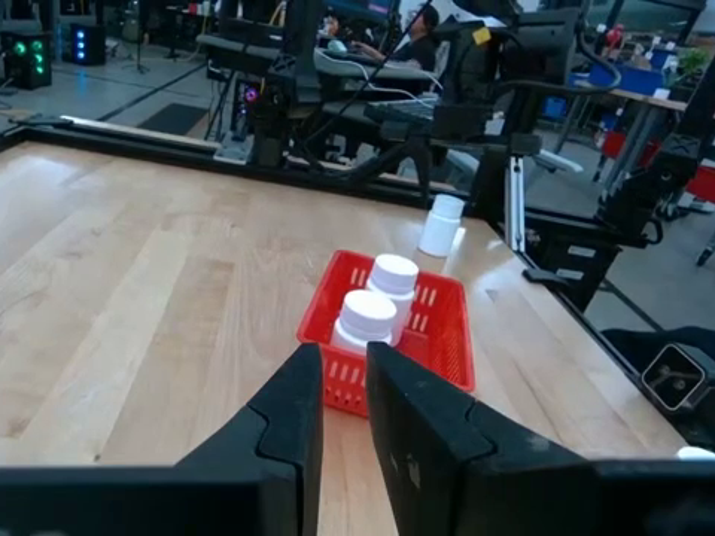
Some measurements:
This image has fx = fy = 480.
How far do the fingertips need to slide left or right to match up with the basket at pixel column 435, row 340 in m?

0.104 to the right

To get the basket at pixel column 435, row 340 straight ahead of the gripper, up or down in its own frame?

down

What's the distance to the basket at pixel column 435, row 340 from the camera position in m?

0.399

